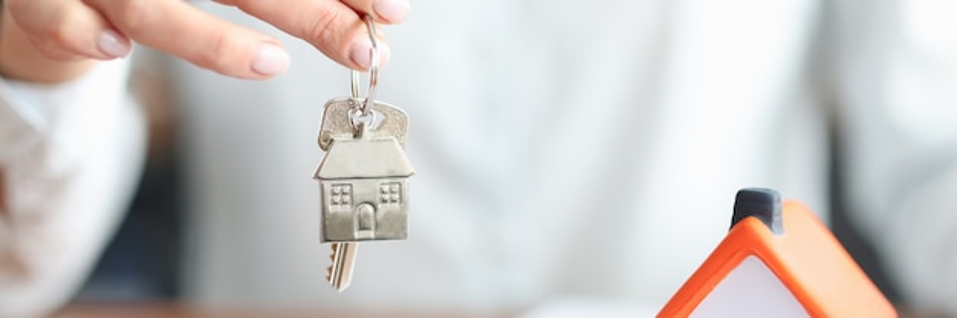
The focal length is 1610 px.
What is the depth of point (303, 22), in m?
0.480
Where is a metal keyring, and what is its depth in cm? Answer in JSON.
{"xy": [370, 71], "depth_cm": 45.7}
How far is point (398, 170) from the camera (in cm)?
44.6
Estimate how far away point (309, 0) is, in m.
0.481
